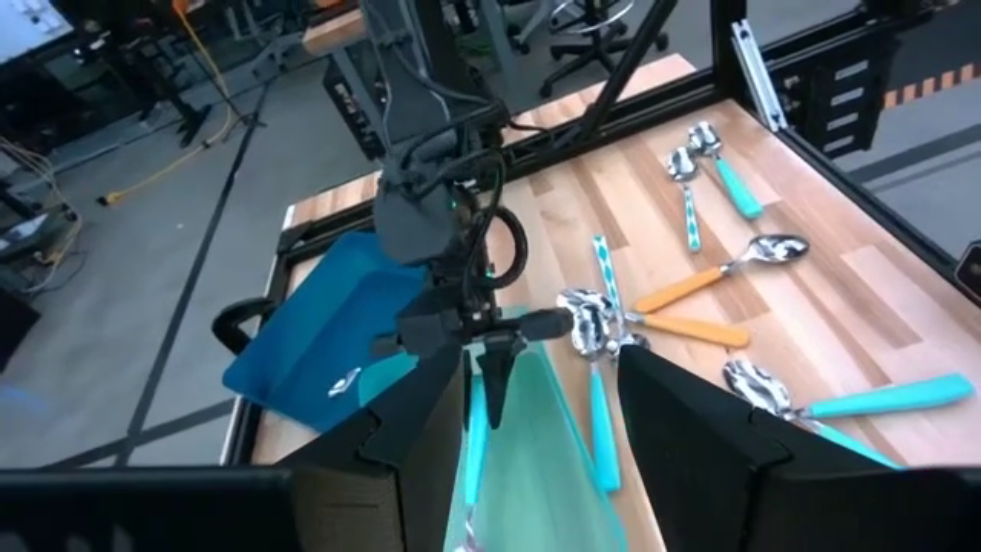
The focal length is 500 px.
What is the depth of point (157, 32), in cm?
337.8
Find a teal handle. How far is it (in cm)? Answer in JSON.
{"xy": [751, 209], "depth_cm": 55.5}
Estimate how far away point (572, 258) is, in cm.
61.0
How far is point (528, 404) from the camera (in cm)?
49.5
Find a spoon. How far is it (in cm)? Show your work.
Pixel: (774, 247)
Endpoints: (655, 291), (803, 238)
Size in the image = √((803 - 655)² + (291 - 238)²) = 157 px
Actual size ≈ 16.1 cm
Distance from the camera = focal length · actual size / size in the image = 500 · 16.1 / 157 = 51.3 cm
